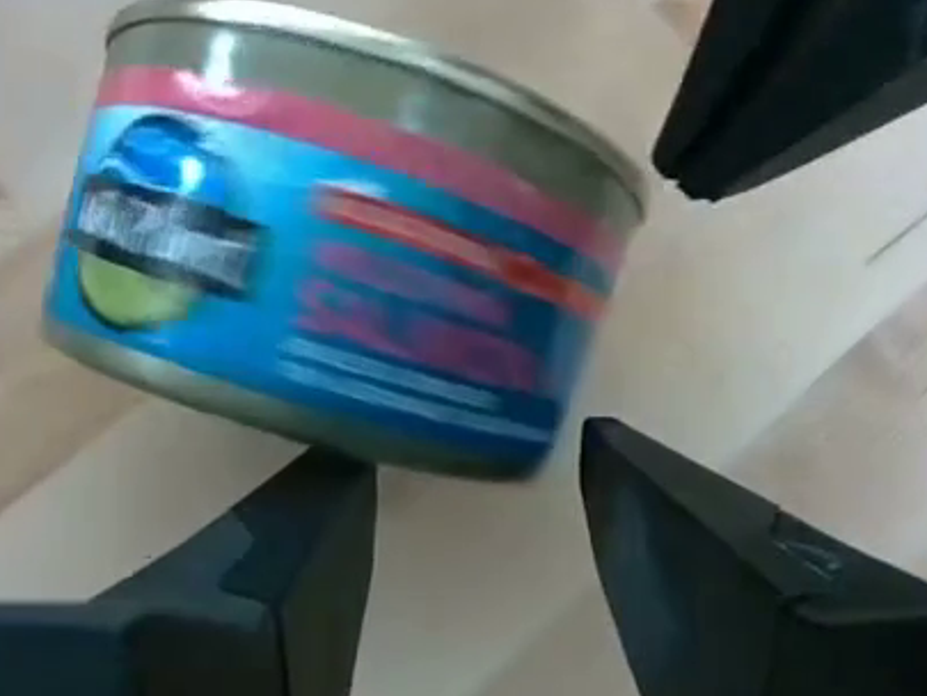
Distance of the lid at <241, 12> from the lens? It's 7.9 cm away.
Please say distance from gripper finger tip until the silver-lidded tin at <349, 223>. It's 4.6 cm.
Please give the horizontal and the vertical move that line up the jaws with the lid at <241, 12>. Roughly 2.9 cm left and 5.9 cm up.
